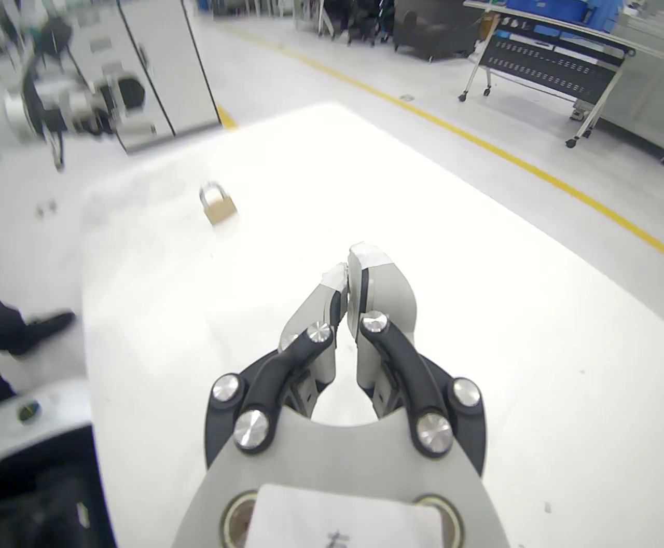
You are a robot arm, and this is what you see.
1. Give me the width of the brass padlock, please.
1.5 in
